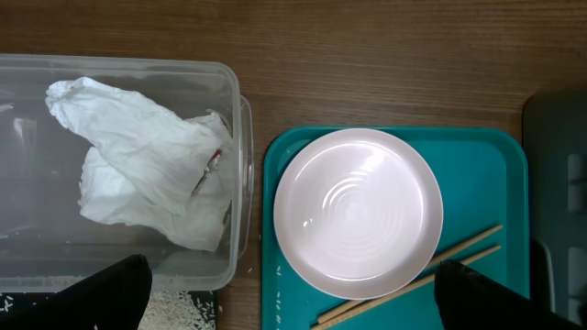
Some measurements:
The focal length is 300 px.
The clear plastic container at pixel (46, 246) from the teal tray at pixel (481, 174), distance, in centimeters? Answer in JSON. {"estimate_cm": 51}
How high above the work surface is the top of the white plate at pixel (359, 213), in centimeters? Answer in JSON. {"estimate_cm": 2}
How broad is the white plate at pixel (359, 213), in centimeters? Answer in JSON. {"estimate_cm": 19}
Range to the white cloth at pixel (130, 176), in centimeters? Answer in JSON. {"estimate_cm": 29}
